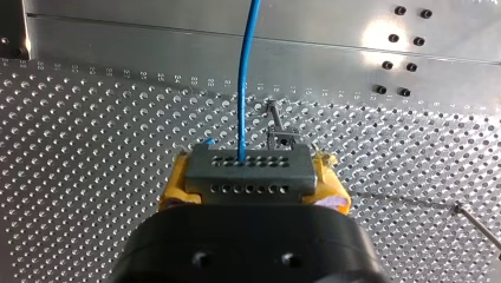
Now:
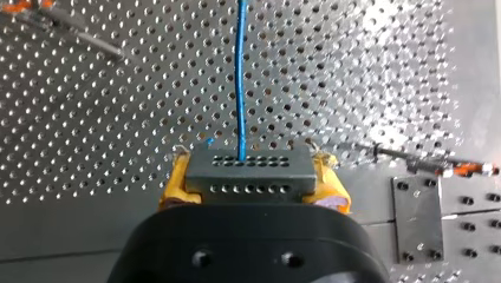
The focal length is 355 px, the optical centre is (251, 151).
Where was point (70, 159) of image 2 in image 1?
out of view
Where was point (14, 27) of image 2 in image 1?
out of view
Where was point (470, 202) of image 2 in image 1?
out of view
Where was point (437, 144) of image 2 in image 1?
out of view
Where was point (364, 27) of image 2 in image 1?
out of view
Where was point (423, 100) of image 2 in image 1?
out of view
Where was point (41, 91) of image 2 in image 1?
out of view
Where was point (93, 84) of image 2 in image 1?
out of view
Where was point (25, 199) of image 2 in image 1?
out of view
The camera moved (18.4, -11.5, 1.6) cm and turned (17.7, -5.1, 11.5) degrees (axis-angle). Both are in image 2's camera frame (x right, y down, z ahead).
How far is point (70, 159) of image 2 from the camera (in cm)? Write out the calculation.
In image 1: out of view, so can't triangulate
Estimated depth ≈ 43.0 cm
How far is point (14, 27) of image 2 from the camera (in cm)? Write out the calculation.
In image 1: out of view, so can't triangulate
Estimated depth ≈ 41.6 cm
